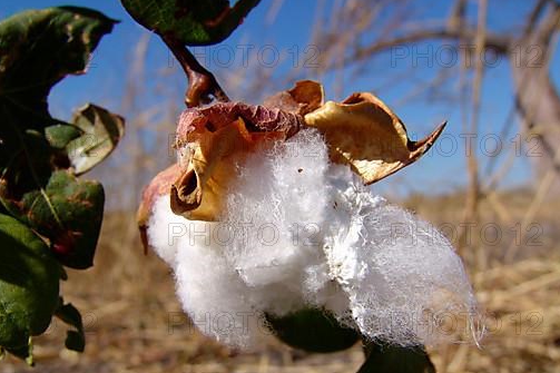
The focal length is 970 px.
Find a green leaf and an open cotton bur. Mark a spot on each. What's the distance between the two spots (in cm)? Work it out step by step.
Green leaf: at (40, 49), depth ≈ 24.0 cm
Open cotton bur: at (312, 253), depth ≈ 19.8 cm
Difference across the image ≈ 8.2 cm
Depth difference = 24.0 - 19.8 = 4.2 cm
Straight-line distance = √(difference across the image² + depth difference²) = √(8.2² + 4.2²) = 9.2 cm
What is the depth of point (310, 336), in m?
0.217
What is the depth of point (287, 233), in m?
0.199
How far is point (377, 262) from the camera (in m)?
0.196
